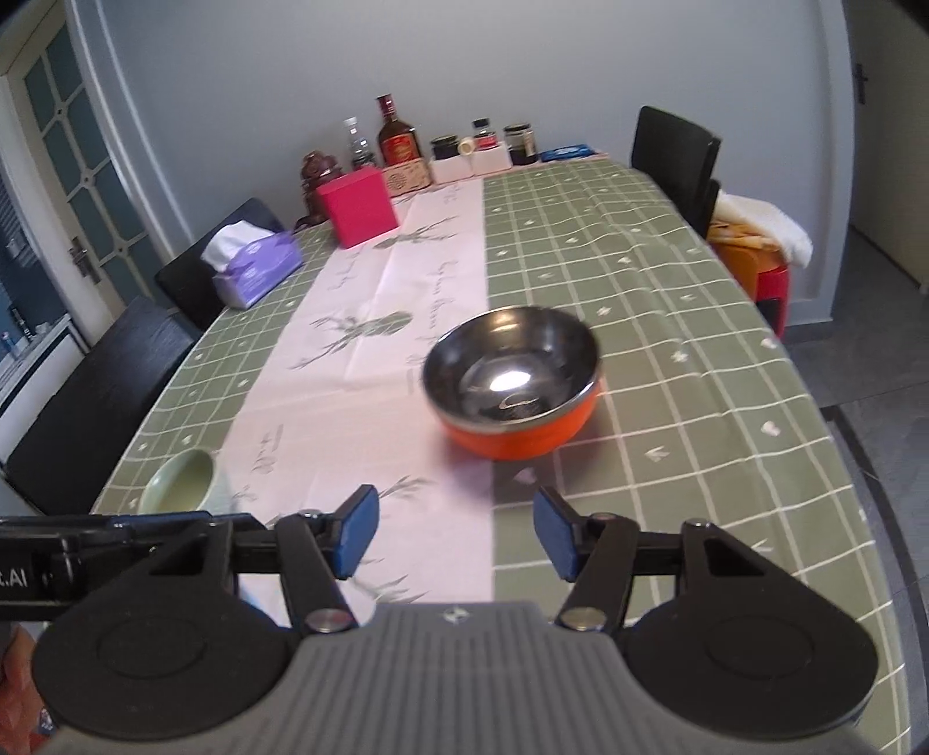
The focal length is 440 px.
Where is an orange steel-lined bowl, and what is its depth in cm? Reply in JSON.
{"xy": [511, 384], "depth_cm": 33.3}
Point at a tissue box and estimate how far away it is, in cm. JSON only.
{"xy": [262, 263], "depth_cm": 71.0}
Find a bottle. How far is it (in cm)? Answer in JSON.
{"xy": [398, 143], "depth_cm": 93.7}
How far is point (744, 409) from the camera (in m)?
0.296
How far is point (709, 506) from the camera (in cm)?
25.0
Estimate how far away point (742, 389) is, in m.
0.311
